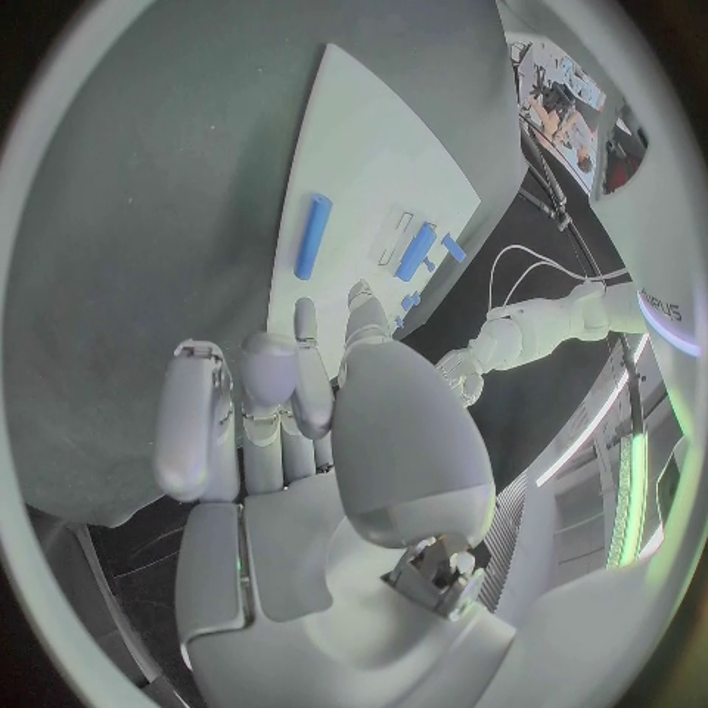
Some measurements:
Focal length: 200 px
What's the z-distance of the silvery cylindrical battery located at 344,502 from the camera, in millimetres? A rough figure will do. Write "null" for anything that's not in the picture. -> null
